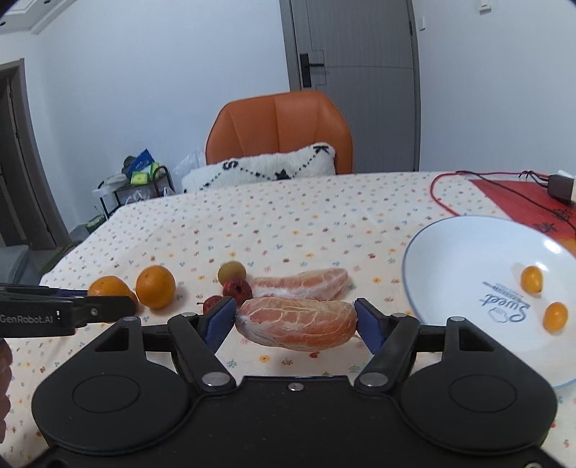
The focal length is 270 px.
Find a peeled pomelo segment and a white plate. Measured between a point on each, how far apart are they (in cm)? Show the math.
Peeled pomelo segment: at (297, 324), depth ≈ 11.1 cm
White plate: at (450, 259), depth ≈ 22.8 cm
Offset in the image plane ≈ 14.9 cm
Depth offset = 22.8 − 11.1 = 11.7 cm
Straight-line distance = √(offset in the image plane² + depth offset²) = √(14.9² + 11.7²) = 18.9 cm
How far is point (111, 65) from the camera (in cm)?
137.6
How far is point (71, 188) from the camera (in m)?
1.920
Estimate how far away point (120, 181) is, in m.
1.716
